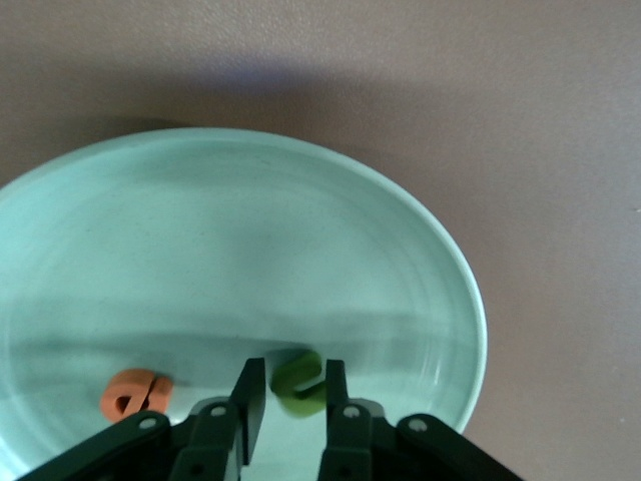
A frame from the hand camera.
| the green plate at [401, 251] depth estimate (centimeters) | 14.7 |
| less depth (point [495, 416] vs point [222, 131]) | point [222, 131] |
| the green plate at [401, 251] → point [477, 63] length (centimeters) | 7.1 |
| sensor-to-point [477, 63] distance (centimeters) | 13.4 |
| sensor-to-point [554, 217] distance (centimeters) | 16.2 |
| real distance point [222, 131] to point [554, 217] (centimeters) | 13.8 |
